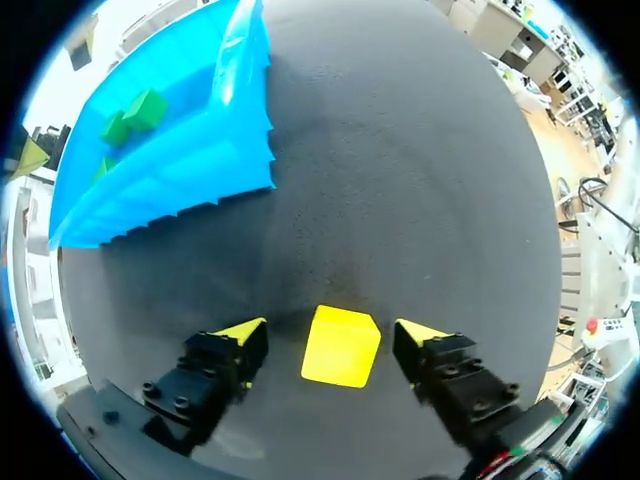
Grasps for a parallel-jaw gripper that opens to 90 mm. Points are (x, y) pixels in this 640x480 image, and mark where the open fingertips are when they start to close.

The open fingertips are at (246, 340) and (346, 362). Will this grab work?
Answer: No

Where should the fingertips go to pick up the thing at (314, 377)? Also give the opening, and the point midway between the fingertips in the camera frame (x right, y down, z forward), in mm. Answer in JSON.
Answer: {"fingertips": [[290, 327], [385, 344]], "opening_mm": 52, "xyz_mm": [5, 50, 104]}

